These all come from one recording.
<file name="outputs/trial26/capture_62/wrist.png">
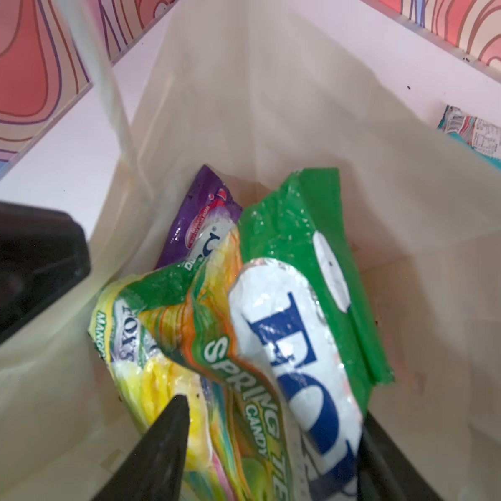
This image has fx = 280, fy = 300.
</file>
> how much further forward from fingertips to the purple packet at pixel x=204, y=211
8.8 cm
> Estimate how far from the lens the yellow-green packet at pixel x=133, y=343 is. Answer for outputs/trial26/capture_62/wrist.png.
12.3 cm
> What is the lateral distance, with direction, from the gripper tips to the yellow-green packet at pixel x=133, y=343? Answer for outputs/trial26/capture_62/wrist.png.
5.7 cm left
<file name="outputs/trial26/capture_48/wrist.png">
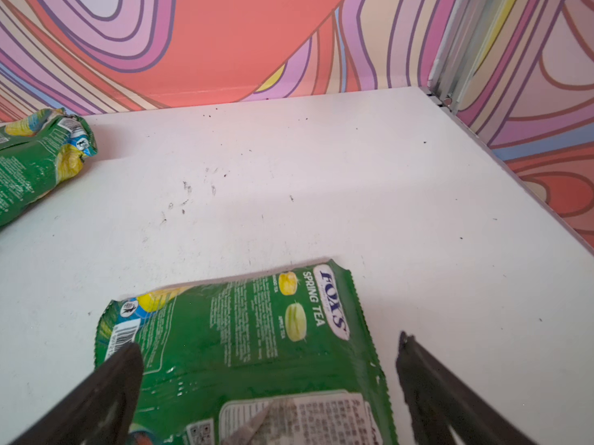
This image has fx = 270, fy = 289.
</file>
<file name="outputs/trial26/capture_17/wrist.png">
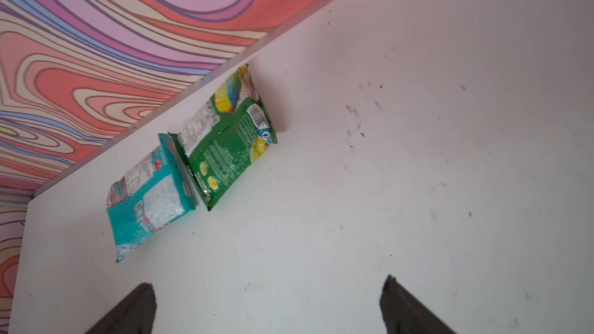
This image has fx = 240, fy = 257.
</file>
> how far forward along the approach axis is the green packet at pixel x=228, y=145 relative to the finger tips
22.0 cm
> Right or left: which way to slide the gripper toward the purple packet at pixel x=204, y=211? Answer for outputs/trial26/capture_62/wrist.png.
left
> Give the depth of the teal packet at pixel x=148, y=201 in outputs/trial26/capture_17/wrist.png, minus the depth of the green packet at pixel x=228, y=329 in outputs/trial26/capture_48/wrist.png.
21.2 cm
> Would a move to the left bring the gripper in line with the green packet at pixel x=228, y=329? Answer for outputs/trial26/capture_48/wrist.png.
yes
